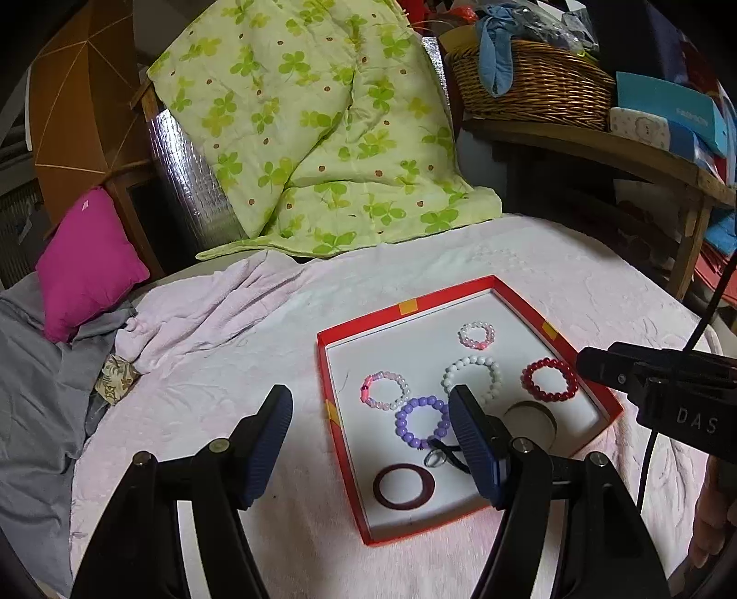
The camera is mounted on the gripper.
Question: Tell me how far into the scene the red tray at (603, 396) sits, measured from the camera. Round it.
Answer: 21 cm

Question: Depth reading at the spot at pixel (298, 189)? Round it.
Answer: 75 cm

Question: Please report the distance between the lens and the spot at pixel (480, 149). Round it.
Answer: 86 cm

Question: How far off is the spot at pixel (484, 123) from whoever took this picture? Round it.
Answer: 66 cm

Question: Estimate the camera's range to the spot at pixel (495, 280). Round it.
Answer: 38 cm

Question: dist the red tray at (603, 396) to the spot at pixel (495, 280)? Round it.
Answer: 23 cm

